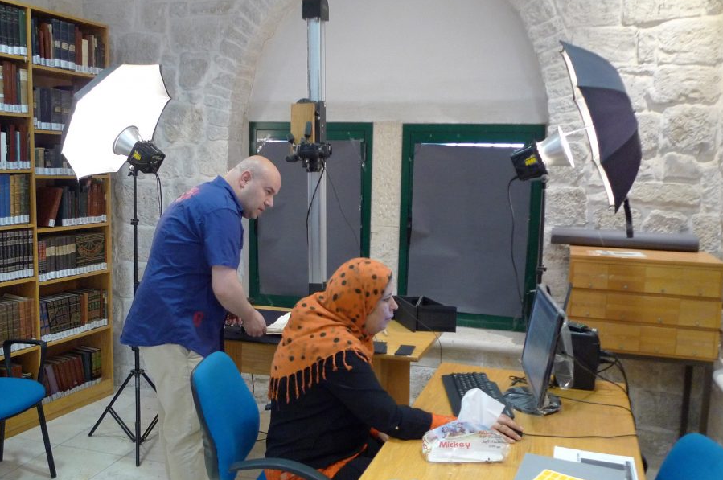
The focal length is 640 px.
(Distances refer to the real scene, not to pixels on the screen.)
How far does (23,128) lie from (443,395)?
115 inches

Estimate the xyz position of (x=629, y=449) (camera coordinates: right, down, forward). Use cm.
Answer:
(82, 64, 196)

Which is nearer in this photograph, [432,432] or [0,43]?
[432,432]

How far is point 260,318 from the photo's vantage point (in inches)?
112

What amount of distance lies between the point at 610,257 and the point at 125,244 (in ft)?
10.3

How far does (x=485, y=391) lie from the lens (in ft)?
7.96

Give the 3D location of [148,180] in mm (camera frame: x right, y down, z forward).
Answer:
(-1440, -402, 4282)

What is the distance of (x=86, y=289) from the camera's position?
4298 mm

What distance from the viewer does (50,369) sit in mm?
3957

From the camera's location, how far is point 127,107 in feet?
10.8

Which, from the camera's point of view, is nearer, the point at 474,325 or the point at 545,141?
the point at 545,141

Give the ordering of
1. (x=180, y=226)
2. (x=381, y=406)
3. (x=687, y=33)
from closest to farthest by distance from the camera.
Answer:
(x=381, y=406) → (x=180, y=226) → (x=687, y=33)

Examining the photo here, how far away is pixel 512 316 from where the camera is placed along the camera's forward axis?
3978 mm

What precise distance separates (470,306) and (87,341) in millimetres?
2643

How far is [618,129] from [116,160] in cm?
243

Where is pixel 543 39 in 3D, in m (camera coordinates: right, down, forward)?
(0.99, -1.09, 3.52)

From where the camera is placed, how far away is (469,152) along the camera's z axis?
3974 mm

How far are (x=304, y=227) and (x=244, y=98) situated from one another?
950 millimetres

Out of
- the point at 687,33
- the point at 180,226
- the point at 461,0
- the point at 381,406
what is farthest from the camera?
the point at 461,0

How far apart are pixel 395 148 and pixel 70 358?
2.52 metres

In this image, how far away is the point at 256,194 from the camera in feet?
9.07

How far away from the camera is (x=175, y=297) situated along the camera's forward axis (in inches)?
105

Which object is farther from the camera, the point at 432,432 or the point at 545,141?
the point at 545,141
